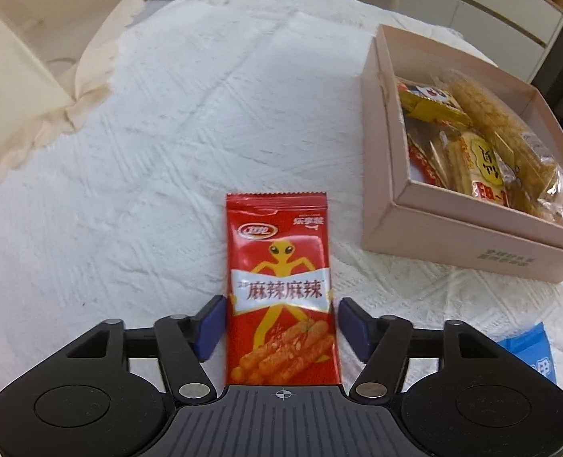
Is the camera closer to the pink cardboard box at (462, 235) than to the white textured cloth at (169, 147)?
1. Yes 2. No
1
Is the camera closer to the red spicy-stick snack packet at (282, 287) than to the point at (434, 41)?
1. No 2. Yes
2
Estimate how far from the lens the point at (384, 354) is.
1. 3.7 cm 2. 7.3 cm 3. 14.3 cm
2
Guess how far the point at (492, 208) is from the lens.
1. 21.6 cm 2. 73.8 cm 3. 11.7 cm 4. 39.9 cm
3
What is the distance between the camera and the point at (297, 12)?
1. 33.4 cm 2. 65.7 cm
1
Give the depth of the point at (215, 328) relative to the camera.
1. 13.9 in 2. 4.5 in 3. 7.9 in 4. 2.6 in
2
